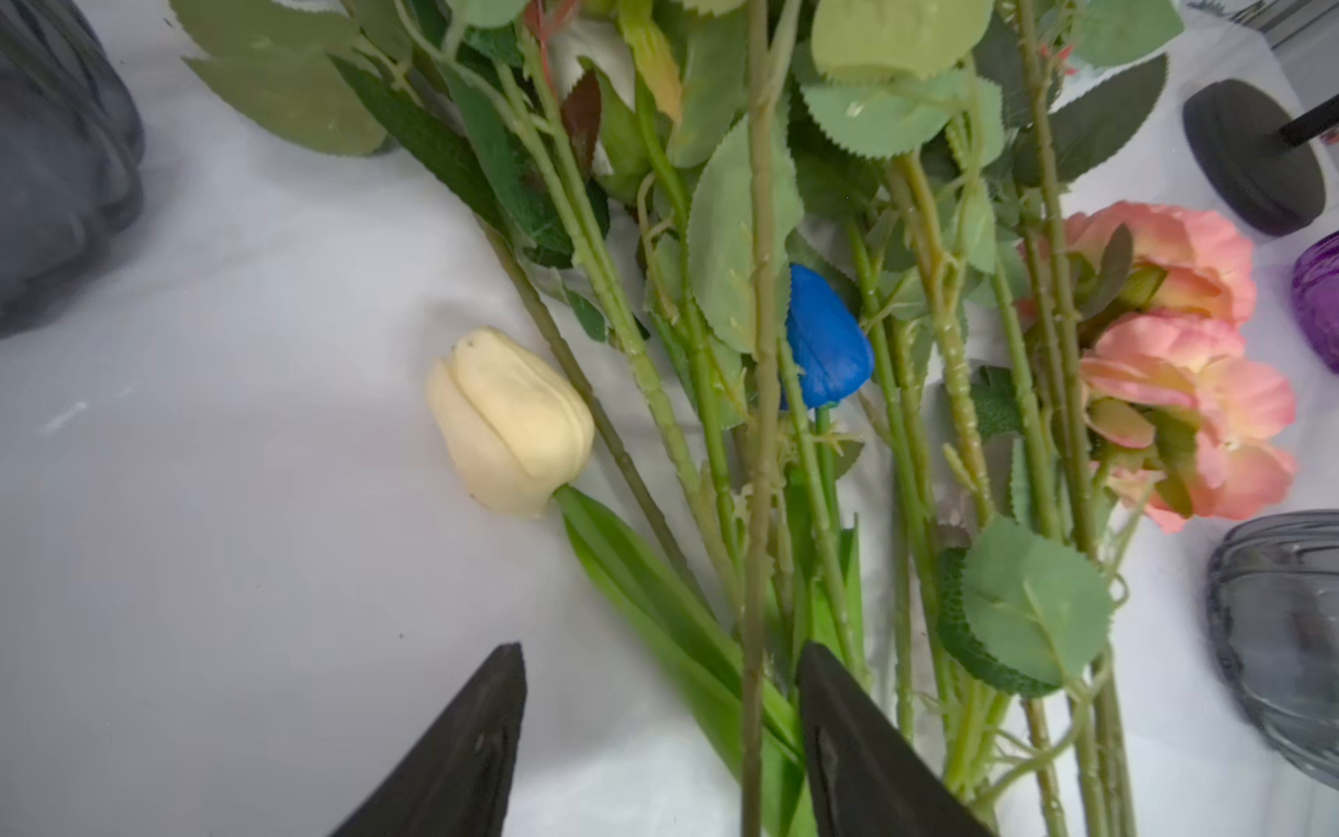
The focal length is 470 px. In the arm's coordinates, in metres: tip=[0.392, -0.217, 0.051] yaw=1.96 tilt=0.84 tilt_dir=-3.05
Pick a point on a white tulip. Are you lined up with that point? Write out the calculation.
White tulip: pixel (508, 425)
Where the gripper would land, going straight down: (624, 650)
Offset right in the image: about -0.035 m
Offset up in the image: about 0.046 m
Image right, in the arm's axes = (cos(yaw), sin(yaw)) = (cos(1.96), sin(1.96)) = (-0.379, 0.925)
Image up, in the arm's axes = (-sin(yaw), cos(yaw)) = (-0.925, -0.379)
Move = offset right * image right + offset up * image up = -0.035 * (-0.379, 0.925) + 0.046 * (-0.925, -0.379) = (-0.029, -0.050) m
New position = tip + move = (0.392, -0.217) + (-0.029, -0.050) = (0.363, -0.267) m
Distance to move = sqrt((-0.029)^2 + (-0.050)^2) = 0.058 m
Lined up (within 0.02 m)? 0.058 >= 0.02, so no
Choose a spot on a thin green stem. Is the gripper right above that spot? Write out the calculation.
Thin green stem: pixel (754, 638)
Where the gripper would land, going straight down: (624, 650)
Offset right in the image: about 0.016 m
Offset up in the image: about 0.007 m
Image right, in the arm's axes = (cos(yaw), sin(yaw)) = (cos(1.96), sin(1.96)) = (-0.379, 0.925)
Image up, in the arm's axes = (-sin(yaw), cos(yaw)) = (-0.925, -0.379)
Move = offset right * image right + offset up * image up = 0.016 * (-0.379, 0.925) + 0.007 * (-0.925, -0.379) = (-0.013, 0.012) m
New position = tip + move = (0.392, -0.217) + (-0.013, 0.012) = (0.379, -0.205) m
Distance to move = sqrt((-0.013)^2 + 0.012^2) = 0.018 m
Lined up (within 0.02 m)? 0.018 < 0.02, so yes
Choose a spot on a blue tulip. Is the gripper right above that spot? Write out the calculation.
Blue tulip: pixel (826, 349)
Where the gripper would land, going straight down: (624, 650)
Offset right in the image: about 0.047 m
Offset up in the image: about 0.075 m
Image right, in the arm's axes = (cos(yaw), sin(yaw)) = (cos(1.96), sin(1.96)) = (-0.379, 0.925)
Image up, in the arm's axes = (-sin(yaw), cos(yaw)) = (-0.925, -0.379)
Move = offset right * image right + offset up * image up = 0.047 * (-0.379, 0.925) + 0.075 * (-0.925, -0.379) = (-0.087, 0.015) m
New position = tip + move = (0.392, -0.217) + (-0.087, 0.015) = (0.305, -0.202) m
Distance to move = sqrt((-0.087)^2 + 0.015^2) = 0.088 m
Lined up (within 0.02 m)? 0.088 >= 0.02, so no
